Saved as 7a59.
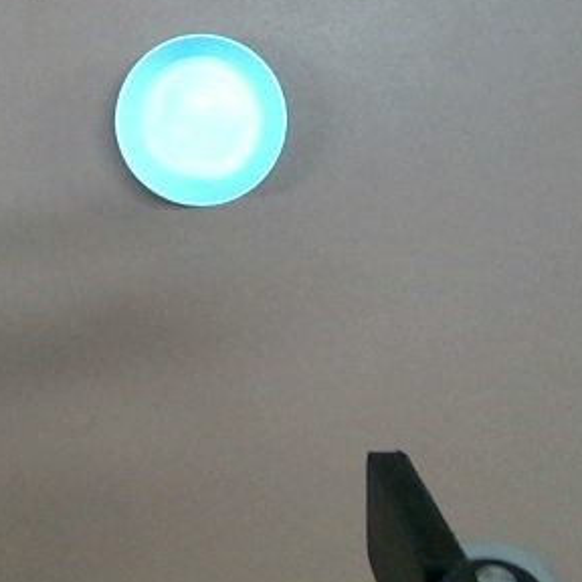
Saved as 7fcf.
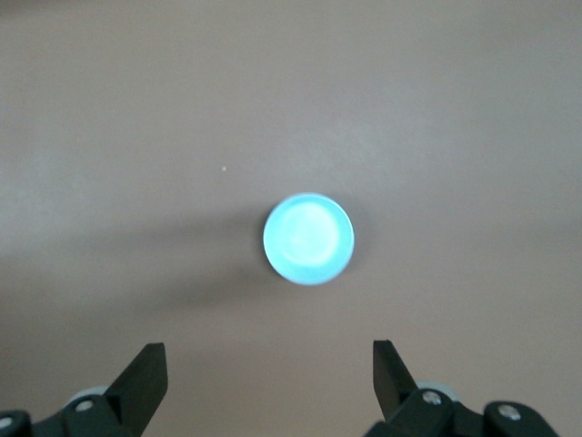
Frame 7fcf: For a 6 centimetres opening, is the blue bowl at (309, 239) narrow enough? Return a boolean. False
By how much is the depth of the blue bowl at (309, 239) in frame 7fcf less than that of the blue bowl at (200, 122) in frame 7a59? 7.7 centimetres.
